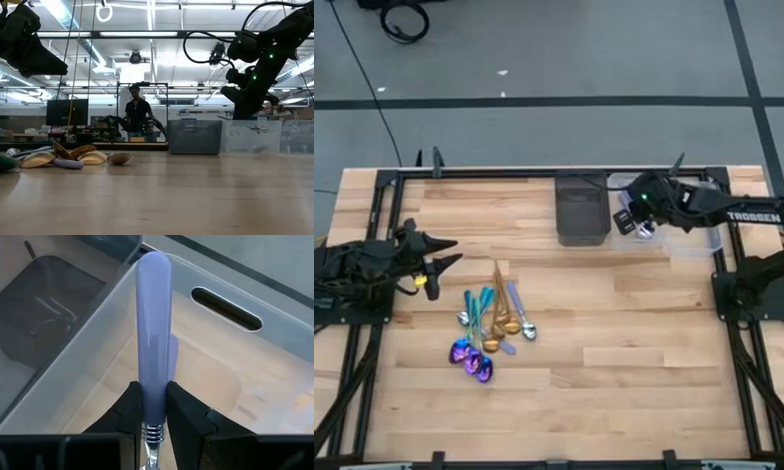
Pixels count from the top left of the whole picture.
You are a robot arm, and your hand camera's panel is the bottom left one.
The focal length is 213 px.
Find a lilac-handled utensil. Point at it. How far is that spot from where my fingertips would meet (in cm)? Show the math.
Where the fingertips would meet: pixel (157, 390), depth ~ 10.9 cm
Lilac-handled utensil: pixel (152, 333), depth ~ 9.4 cm
Ahead = object depth - fingertip depth = 9.4 - 10.9 = -1.5 cm
Right of the fingertips ~ -0.4 cm
Down from the fingertips ~ -2.8 cm
Distance = sqrt(ahead**2 + right**2 + down**2) = sqrt((-1.5)**2 + (-0.4)**2 + (-2.8)**2) = 3.2 cm
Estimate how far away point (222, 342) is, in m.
0.214
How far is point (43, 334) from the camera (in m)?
0.208
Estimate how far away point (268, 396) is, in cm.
19.6
